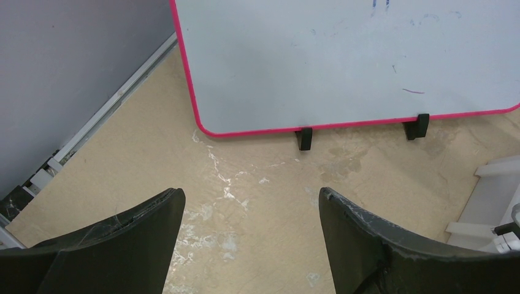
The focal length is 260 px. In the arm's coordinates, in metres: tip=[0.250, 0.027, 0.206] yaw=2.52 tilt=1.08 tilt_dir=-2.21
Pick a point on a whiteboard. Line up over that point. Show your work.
Whiteboard: at (318, 64)
Spot straight below the gripper: (251, 206)
Offset right in the picture ≈ 0.072 m
Offset up in the picture ≈ 0.151 m
Picture right, in the arm's axes = (cos(yaw), sin(yaw)) = (cos(2.52), sin(2.52)) = (-0.813, 0.582)
Picture up, in the arm's axes = (-sin(yaw), cos(yaw)) = (-0.582, -0.813)
Move = offset right × picture right + offset up × picture up = 0.072 × (-0.813, 0.582) + 0.151 × (-0.582, -0.813) = (-0.146, -0.081) m
Goal = tip + move = (0.250, 0.027) + (-0.146, -0.081) = (0.104, -0.054) m
Length of the move = √((-0.146)² + (-0.081)²) = 0.167 m
Lined up already (within 0.02 m)? 0.167 ≥ 0.02, so no
